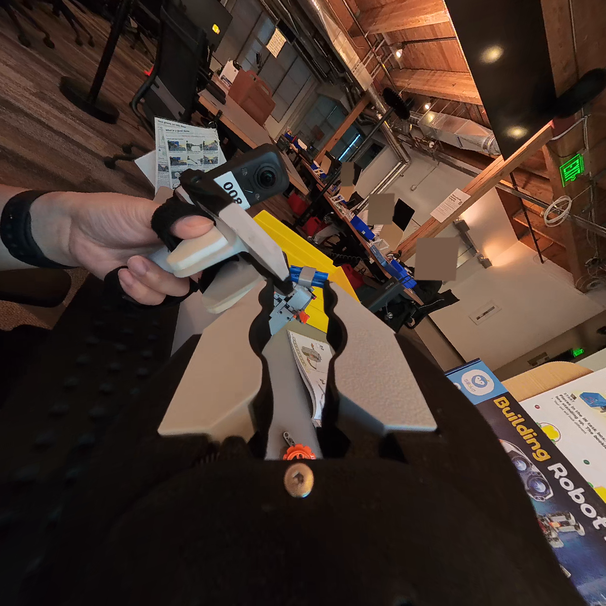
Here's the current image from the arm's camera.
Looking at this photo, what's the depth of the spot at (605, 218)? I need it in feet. ~13.1 feet
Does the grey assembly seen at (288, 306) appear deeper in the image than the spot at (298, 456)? yep
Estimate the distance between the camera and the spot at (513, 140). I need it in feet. ~9.5 feet
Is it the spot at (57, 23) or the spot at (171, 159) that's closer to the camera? the spot at (171, 159)
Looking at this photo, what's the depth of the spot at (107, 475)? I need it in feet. ~0.2 feet
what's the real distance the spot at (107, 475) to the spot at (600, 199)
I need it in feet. ~19.3 feet
